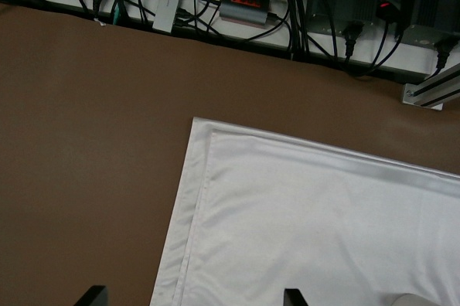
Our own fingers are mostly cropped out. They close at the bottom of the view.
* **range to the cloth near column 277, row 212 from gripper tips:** 44 cm
